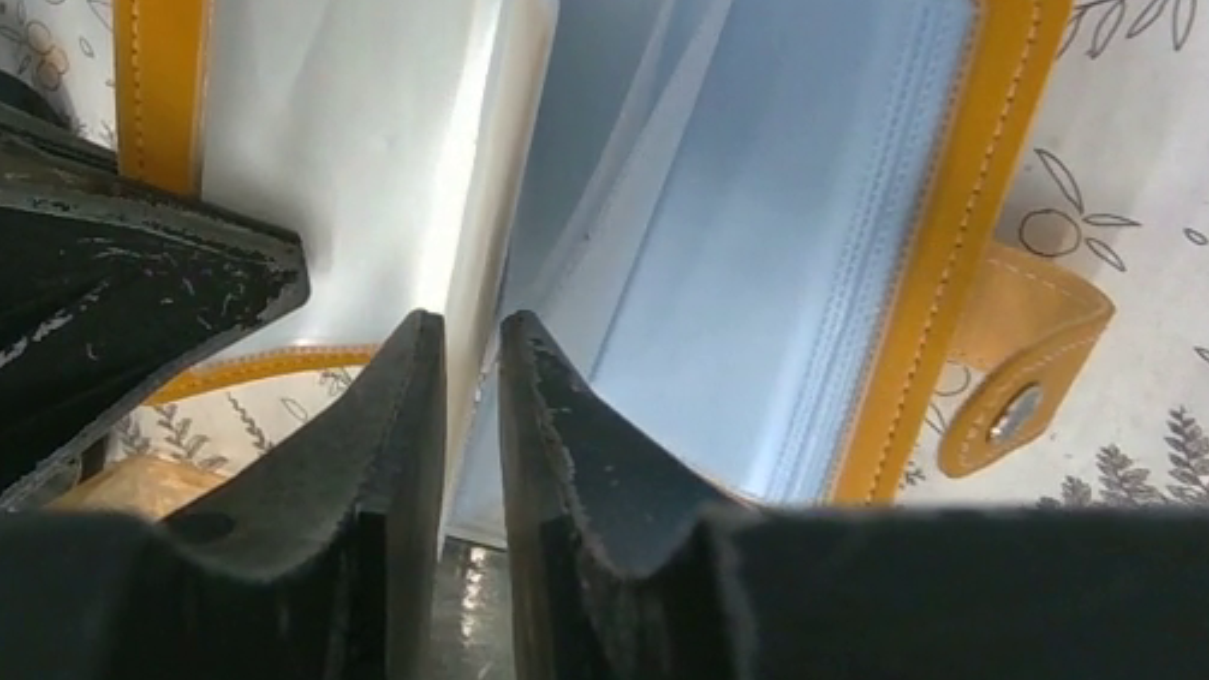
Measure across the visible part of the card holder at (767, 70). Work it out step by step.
Physical size ≈ 13.0 cm
Opposite edges: (121, 120), (992, 224)
Size in pixels = √((992 - 121)² + (224 - 120)²) = 877 px
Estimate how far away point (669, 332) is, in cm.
16.4
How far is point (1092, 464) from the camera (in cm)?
17.1
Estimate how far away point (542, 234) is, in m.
0.16
